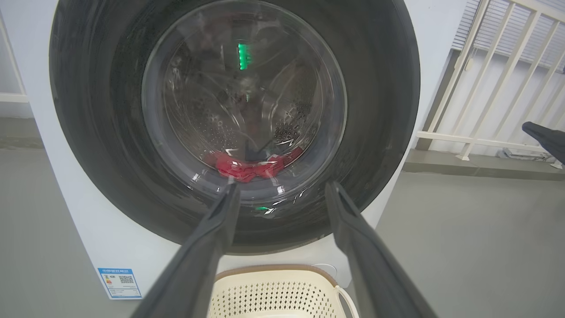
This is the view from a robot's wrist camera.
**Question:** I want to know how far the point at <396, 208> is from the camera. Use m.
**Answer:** 1.050 m

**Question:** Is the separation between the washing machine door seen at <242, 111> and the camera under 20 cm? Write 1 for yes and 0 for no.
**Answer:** 0

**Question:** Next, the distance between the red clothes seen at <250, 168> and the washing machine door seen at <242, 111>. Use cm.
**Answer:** 12.0 cm

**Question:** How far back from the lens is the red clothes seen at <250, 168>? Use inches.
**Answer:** 17.8 in

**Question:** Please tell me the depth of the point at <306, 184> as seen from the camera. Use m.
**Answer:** 0.412 m

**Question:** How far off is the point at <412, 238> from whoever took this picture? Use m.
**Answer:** 0.869 m

